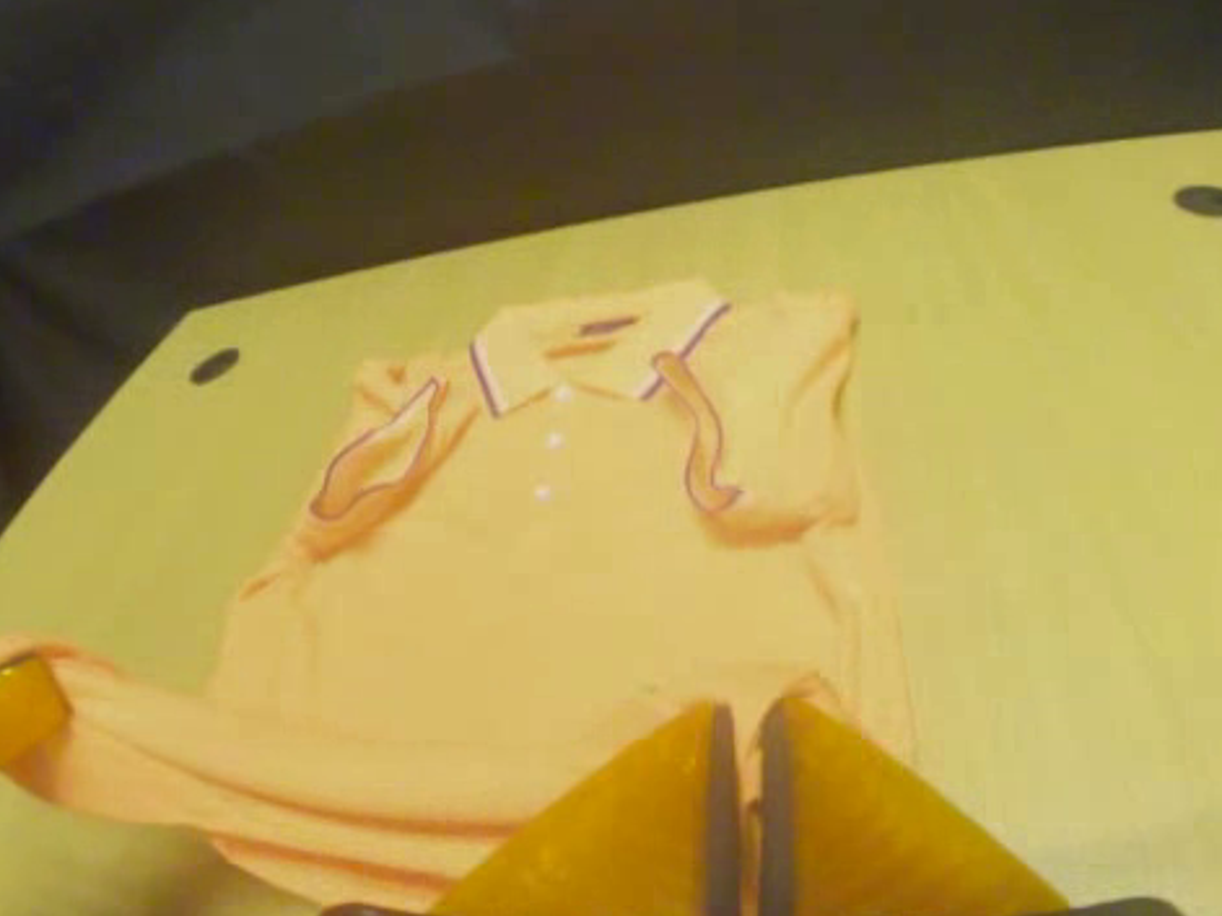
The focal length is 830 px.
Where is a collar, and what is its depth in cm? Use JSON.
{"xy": [649, 323], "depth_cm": 53.3}
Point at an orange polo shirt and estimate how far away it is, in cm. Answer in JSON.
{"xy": [569, 561], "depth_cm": 35.7}
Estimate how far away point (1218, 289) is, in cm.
44.0
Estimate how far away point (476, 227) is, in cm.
70.5
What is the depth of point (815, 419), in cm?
40.3
